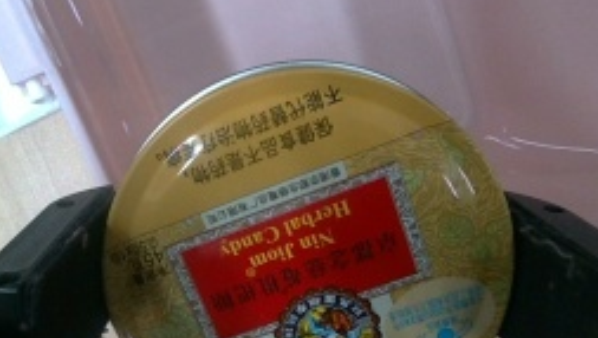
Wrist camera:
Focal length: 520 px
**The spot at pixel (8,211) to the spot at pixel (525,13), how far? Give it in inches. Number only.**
9.4

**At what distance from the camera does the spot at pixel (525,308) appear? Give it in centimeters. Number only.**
8.7

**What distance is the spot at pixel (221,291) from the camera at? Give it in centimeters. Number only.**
8.0

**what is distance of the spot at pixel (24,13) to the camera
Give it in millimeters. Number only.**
107

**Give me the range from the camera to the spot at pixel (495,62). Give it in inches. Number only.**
9.4

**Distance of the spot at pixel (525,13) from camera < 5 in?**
no

